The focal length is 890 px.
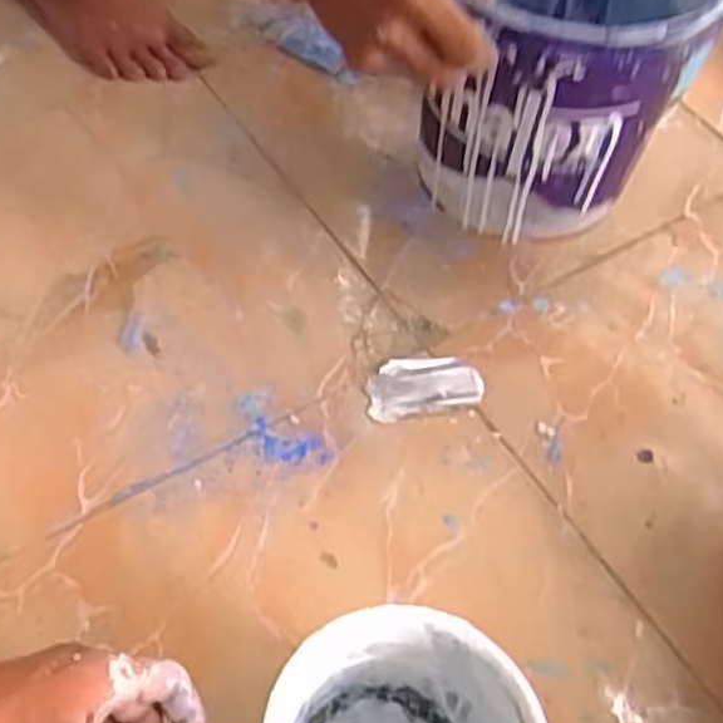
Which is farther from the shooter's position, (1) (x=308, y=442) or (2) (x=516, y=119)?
(1) (x=308, y=442)

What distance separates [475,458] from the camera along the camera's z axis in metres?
0.681

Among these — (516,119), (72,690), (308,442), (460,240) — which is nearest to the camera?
(72,690)

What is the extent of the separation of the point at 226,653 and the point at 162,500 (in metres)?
0.118

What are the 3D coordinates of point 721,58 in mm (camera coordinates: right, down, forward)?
(363, -307, 954)

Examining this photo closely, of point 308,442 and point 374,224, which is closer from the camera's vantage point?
point 308,442

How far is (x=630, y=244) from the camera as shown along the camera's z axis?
0.809 metres

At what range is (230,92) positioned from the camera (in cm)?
90.2

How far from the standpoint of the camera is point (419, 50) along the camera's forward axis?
1.717 ft

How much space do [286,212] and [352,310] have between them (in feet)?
0.414

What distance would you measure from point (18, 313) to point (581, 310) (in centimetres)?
46.5

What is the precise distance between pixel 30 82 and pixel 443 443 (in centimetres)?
54.2

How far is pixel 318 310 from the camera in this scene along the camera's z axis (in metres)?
0.734

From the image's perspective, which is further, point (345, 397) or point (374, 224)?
point (374, 224)

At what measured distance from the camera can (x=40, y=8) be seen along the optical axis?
0.890m

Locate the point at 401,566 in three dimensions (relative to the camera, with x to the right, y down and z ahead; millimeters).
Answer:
(27, 144, 622)

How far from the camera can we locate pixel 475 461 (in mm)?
679

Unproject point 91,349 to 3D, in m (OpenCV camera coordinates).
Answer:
(-0.213, -0.009, 0.687)

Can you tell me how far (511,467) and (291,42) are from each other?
496mm

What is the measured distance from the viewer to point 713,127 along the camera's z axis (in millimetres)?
904

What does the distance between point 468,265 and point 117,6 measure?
0.437 metres

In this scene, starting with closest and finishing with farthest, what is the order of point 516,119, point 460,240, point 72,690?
point 72,690
point 516,119
point 460,240

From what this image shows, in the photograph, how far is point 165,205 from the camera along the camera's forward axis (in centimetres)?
79.0
